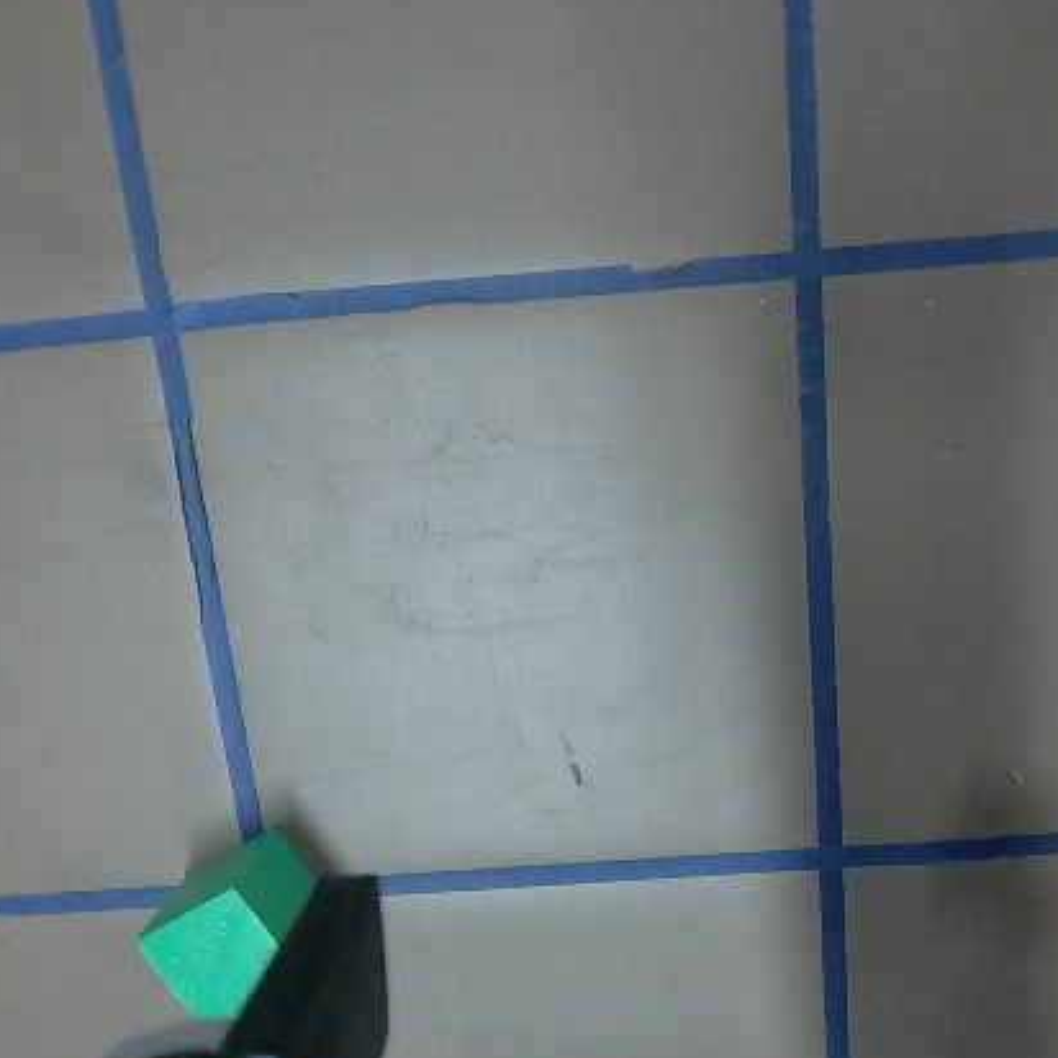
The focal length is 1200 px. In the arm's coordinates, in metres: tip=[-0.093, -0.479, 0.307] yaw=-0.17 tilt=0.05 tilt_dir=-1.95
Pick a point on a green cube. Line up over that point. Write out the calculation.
Green cube: at (211, 938)
Where the gripper would land: (711, 499)
Gap right in the image ≈ -0.190 m
Gap up in the image ≈ -0.156 m
Image right, in the arm's axes = (cos(yaw), sin(yaw)) = (cos(-0.17), sin(-0.17)) = (0.986, -0.169)
Image up, in the arm's axes = (-sin(yaw), cos(yaw)) = (0.169, 0.986)
Move = gap right · image right + gap up · image up = -0.190 · (0.986, -0.169) + (-0.156) · (0.169, 0.986) = (-0.214, -0.122) m
Goal = tip + move = (-0.093, -0.479) + (-0.214, -0.122) = (-0.307, -0.601) m
Distance to move = √((-0.214)² + (-0.122)²) = 0.246 m
Lined up before moving (within 0.02 m)? 0.246 ≥ 0.02, so no
